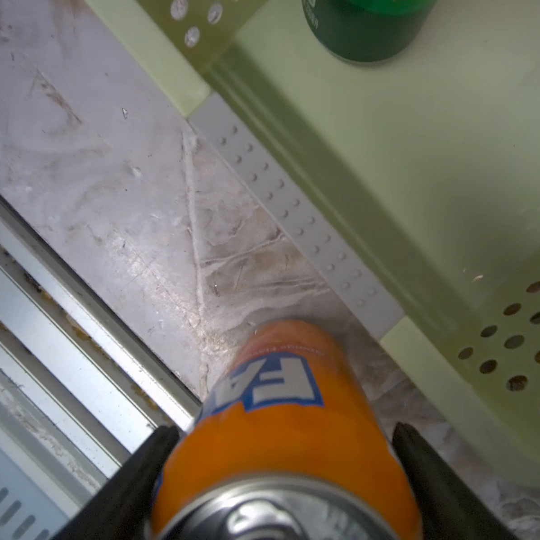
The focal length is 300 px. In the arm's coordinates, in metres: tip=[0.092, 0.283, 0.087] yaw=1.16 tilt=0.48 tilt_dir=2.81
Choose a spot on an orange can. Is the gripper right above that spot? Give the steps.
Orange can: at (249, 484)
Spot straight below the gripper: (293, 367)
Offset right in the picture ≈ -0.006 m
Offset up in the picture ≈ 0.012 m, after correcting for the viewing angle (in raw pixels, the point is below the landing spot)
Picture right, in the arm's axes = (cos(yaw), sin(yaw)) = (cos(1.16), sin(1.16)) = (0.399, 0.917)
Picture up, in the arm's axes = (-sin(yaw), cos(yaw)) = (-0.917, 0.399)
Move = offset right × picture right + offset up × picture up = -0.006 × (0.399, 0.917) + 0.012 × (-0.917, 0.399) = (-0.013, -0.001) m
Target = tip + move = (0.092, 0.283) + (-0.013, -0.001) = (0.079, 0.282) m
Distance to move = √((-0.013)² + (-0.001)²) = 0.013 m
Lined up (within 0.02 m)? 0.013 < 0.02, so yes
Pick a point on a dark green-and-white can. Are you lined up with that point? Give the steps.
Dark green-and-white can: at (366, 30)
Spot straight below the gripper: (293, 367)
Offset right in the picture ≈ 0.033 m
Offset up in the picture ≈ 0.151 m
Picture right, in the arm's axes = (cos(yaw), sin(yaw)) = (cos(1.16), sin(1.16)) = (0.399, 0.917)
Picture up, in the arm's axes = (-sin(yaw), cos(yaw)) = (-0.917, 0.399)
Move = offset right × picture right + offset up × picture up = 0.033 × (0.399, 0.917) + 0.151 × (-0.917, 0.399) = (-0.125, 0.091) m
Target = tip + move = (0.092, 0.283) + (-0.125, 0.091) = (-0.033, 0.374) m
Distance to move = √((-0.125)² + 0.091²) = 0.155 m
Lined up (within 0.02 m)? 0.155 ≥ 0.02, so no
